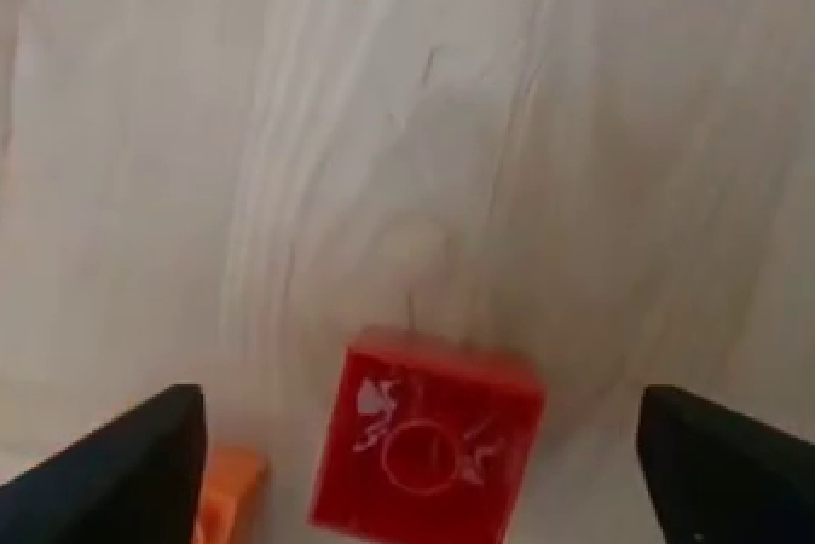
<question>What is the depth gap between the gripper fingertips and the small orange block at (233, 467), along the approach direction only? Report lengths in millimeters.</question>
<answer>24</answer>
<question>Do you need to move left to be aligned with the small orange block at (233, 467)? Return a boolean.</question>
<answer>true</answer>
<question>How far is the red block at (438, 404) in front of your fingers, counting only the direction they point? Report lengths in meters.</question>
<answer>0.009</answer>
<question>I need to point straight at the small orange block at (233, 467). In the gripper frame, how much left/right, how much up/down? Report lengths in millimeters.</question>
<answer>left: 30; down: 21</answer>
